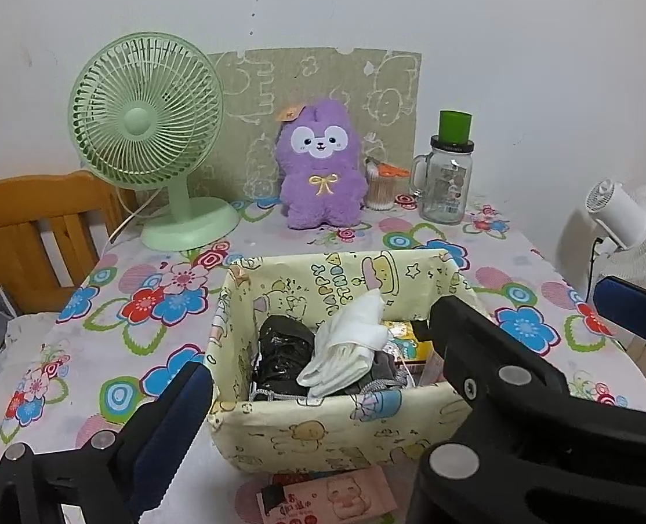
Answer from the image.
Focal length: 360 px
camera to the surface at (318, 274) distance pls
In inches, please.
12.2 inches

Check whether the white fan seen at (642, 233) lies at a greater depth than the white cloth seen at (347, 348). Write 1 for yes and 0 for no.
1

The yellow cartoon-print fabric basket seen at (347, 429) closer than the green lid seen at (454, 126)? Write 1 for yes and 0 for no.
1

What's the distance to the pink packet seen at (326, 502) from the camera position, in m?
0.203 metres

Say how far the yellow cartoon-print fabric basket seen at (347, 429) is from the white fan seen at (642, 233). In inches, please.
30.7 inches

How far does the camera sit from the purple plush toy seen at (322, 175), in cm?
53.6 centimetres

